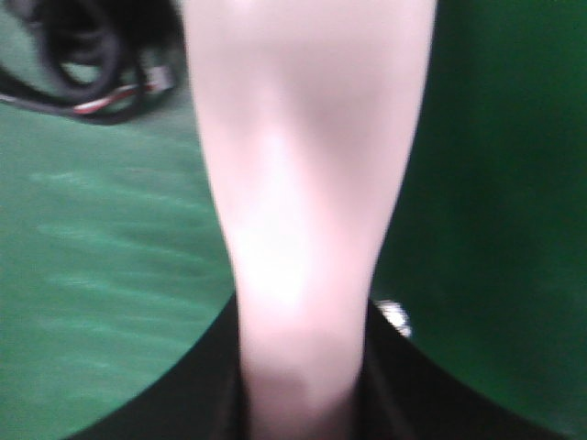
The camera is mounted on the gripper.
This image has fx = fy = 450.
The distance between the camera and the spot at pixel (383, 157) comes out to 0.080 m.
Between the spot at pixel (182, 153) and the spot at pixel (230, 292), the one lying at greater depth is the spot at pixel (230, 292).
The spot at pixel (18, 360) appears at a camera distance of 0.191 m.
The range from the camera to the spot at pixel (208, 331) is 0.092 m.
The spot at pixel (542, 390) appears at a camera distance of 0.194 m.
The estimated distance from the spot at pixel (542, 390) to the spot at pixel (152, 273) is 0.168 m.
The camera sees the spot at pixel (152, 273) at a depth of 0.172 m.
